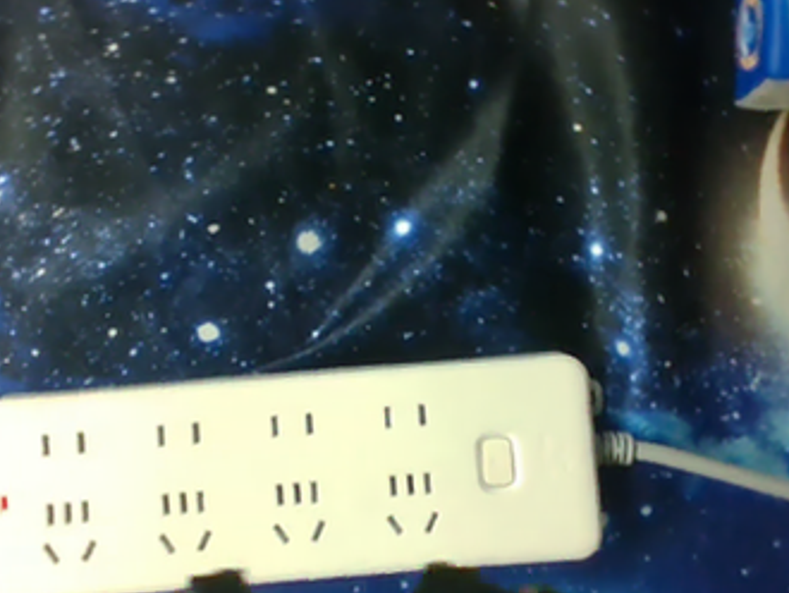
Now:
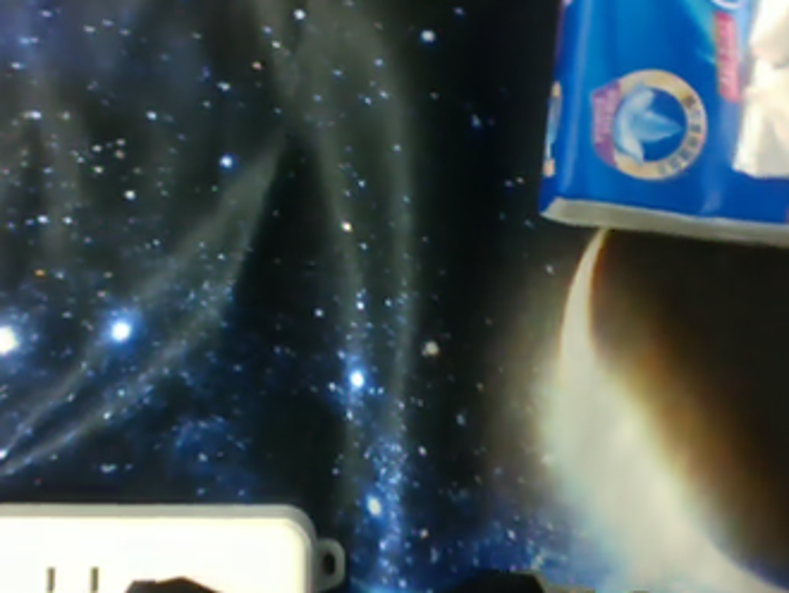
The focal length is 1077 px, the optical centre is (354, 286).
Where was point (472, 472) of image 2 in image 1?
[697, 315]
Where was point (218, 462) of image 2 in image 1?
[493, 324]
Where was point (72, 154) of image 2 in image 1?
[350, 88]
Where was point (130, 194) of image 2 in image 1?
[398, 117]
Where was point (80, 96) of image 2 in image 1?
[352, 42]
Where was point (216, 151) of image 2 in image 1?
[465, 77]
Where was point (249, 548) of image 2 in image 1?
[542, 382]
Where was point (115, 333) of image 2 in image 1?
[398, 229]
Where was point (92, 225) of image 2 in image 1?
[370, 145]
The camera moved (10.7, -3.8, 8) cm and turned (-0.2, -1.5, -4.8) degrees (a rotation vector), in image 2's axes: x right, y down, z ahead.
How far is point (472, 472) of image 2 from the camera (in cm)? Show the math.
Same point in image 1: (697, 315)
Lens distortion: small
Corrected for the turn = (697, 315) rotated by (0.2, 1.5, 4.8) degrees = (725, 342)
Shift in x = 725 - 472 = 253 px
Pixels from centre = 725 - 354 = 371 px
Depth = (focal length * move right - pixels from centre * move ahead) / shift = (1077 * 10.7 - 371 * 8) / 253 = (11523.9 - 2968) / 253 = 8555.9 / 253 = 33.8 cm
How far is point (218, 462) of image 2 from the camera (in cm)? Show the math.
Same point in image 1: (493, 324)
Lens distortion: small
Corrected for the turn = (493, 324) rotated by (0.2, 1.5, 4.8) degrees = (518, 333)
Shift in x = 518 - 218 = 300 px
Pixels from centre = 518 - 354 = 164 px
Depth = (focal length * move right - pixels from centre * move ahead) / shift = (1077 * 10.7 - 164 * 8) / 300 = (11523.9 - 1312) / 300 = 10211.9 / 300 = 34.0 cm
